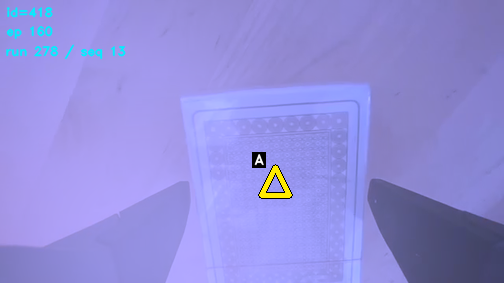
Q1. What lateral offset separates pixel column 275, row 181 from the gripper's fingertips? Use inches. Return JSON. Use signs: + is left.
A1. {"left_in": 0.1}

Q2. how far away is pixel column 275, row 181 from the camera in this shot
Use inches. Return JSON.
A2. {"answer_in": 3.7}

